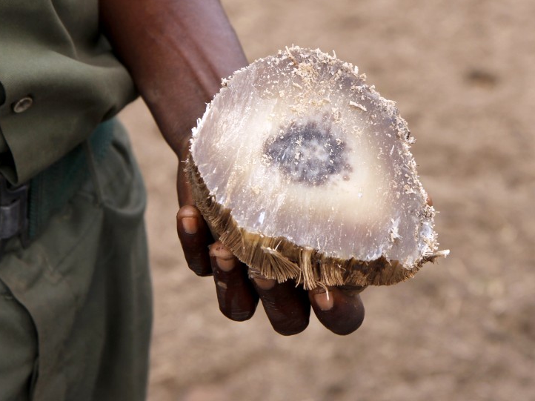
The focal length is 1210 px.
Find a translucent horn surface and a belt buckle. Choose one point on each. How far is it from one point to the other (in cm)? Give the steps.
Translucent horn surface: at (313, 167), depth ≈ 57.5 cm
Belt buckle: at (10, 213), depth ≈ 62.9 cm
Gap in the image plane ≈ 15.5 cm
Depth gap = 62.9 - 57.5 = 5.4 cm
Total distance = √(gap in the image plane² + depth gap²) = √(15.5² + 5.4²) = 16.4 cm
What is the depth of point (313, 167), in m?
0.575
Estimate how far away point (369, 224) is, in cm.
56.4
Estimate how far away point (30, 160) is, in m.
0.620
